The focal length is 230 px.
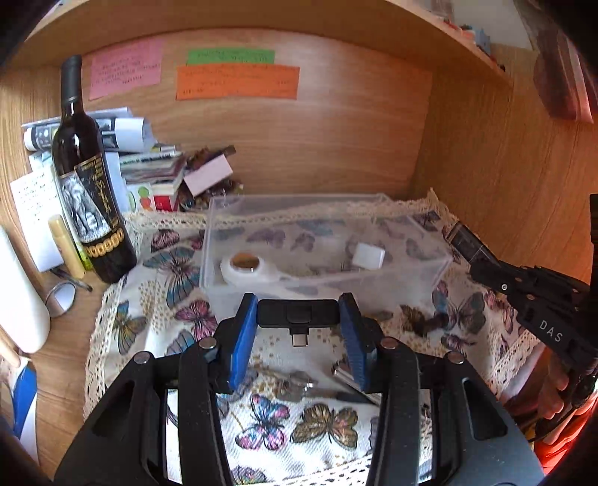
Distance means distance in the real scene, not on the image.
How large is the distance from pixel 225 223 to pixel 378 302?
0.780 feet

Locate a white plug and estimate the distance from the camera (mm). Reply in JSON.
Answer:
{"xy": [368, 256], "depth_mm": 265}

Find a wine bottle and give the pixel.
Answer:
[88, 194]

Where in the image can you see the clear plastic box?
[321, 243]

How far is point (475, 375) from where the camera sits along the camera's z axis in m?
0.049

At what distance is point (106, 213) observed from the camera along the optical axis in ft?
0.638

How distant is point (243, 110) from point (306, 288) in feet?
1.052

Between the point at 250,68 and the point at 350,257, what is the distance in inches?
13.55

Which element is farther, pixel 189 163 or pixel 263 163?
pixel 263 163

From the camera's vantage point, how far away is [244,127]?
1.169ft

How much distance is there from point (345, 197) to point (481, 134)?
12.37 inches

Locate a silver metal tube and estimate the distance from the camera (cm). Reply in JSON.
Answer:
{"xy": [341, 372], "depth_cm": 17.6}

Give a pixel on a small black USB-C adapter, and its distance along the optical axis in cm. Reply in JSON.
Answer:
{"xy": [298, 316], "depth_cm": 11.2}

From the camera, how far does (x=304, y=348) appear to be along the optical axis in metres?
0.199

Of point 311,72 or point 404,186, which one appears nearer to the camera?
point 311,72

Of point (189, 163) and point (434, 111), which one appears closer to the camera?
point (189, 163)

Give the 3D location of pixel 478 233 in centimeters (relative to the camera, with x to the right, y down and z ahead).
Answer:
(34.8, -1.6, 34.8)

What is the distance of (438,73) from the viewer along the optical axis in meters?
0.341

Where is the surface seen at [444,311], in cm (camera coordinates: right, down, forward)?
(19.0, 9.2, 24.7)

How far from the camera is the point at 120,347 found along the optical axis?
0.158 m

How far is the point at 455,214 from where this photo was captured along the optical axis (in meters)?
0.400

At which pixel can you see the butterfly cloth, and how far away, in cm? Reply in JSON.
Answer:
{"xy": [268, 414], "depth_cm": 14.4}

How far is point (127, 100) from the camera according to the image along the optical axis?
9.81 inches
